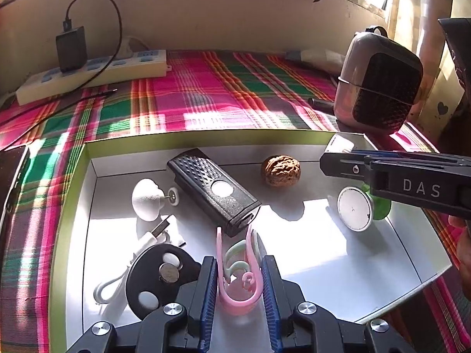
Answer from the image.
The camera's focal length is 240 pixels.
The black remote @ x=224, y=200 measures 0.028 metres across.
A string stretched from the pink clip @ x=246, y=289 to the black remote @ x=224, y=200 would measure 0.055 metres.
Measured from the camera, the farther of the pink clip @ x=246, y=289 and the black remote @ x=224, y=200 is the black remote.
